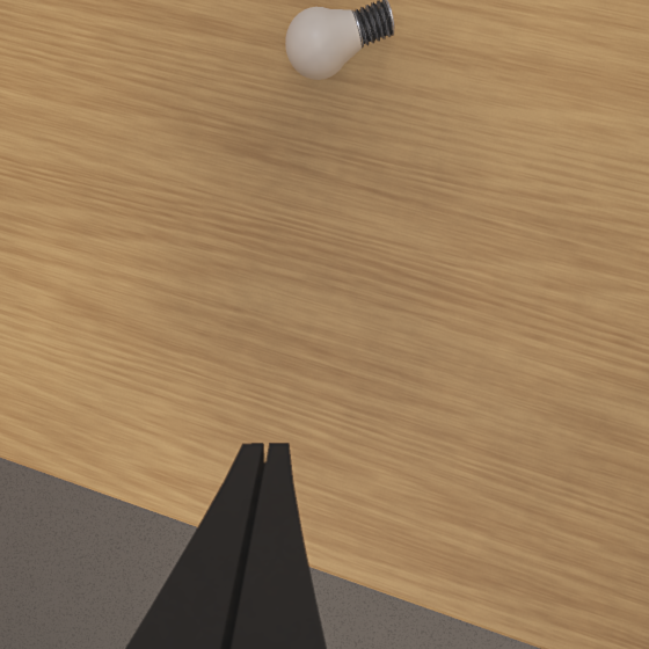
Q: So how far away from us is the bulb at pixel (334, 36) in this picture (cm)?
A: Somewhere near 19.4 cm.
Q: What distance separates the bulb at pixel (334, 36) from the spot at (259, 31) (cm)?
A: The distance is about 4.4 cm.
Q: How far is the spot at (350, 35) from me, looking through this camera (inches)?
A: Depth: 7.7 in.
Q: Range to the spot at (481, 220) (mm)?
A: 208 mm from the camera.
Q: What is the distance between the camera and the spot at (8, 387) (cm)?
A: The spot at (8, 387) sits about 23.0 cm away.
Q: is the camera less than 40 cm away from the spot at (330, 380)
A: yes
